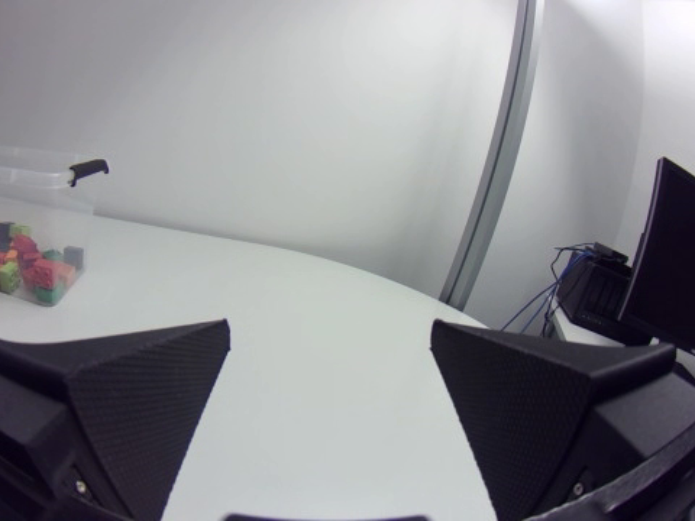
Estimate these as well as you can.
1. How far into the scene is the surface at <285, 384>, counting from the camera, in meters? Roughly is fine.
0.35 meters
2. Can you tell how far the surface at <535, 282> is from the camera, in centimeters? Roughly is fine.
118 centimeters
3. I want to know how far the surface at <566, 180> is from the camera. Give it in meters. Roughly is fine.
1.05 meters
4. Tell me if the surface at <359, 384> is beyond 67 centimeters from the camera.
No
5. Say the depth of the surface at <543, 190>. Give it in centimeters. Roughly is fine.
102 centimeters
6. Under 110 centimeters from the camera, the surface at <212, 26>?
Yes
